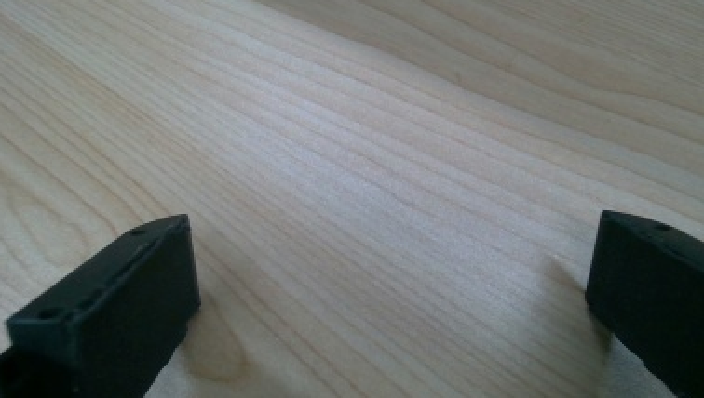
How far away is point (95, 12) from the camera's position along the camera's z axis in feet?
0.470

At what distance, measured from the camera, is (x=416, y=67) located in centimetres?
13.1

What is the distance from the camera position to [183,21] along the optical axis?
14.1 cm

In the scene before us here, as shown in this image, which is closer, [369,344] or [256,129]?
[369,344]

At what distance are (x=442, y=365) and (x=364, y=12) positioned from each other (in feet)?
0.385

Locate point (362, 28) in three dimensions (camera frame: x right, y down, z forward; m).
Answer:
(0.004, -0.059, 0.139)

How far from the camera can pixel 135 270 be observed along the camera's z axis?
0.064 metres

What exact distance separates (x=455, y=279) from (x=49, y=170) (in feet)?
0.379

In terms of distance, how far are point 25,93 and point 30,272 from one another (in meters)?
0.062

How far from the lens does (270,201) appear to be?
0.110 metres

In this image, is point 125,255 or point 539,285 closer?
point 125,255

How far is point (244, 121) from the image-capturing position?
12.2cm

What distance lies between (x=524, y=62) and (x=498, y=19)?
0.021 meters

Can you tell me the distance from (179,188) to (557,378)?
10.5 cm

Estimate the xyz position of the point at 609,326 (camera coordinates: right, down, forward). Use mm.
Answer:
(56, 28, 87)

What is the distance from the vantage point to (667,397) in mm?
87

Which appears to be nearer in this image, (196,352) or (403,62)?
(196,352)

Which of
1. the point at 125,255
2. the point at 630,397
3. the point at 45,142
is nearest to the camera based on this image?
the point at 125,255

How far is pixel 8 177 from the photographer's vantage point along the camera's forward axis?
114 millimetres

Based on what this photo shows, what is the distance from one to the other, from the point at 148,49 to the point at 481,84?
0.110 m

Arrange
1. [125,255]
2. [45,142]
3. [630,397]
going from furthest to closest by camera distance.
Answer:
[45,142], [630,397], [125,255]

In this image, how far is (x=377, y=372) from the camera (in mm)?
91

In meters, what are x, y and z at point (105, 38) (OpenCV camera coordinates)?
(-0.084, -0.055, 0.138)
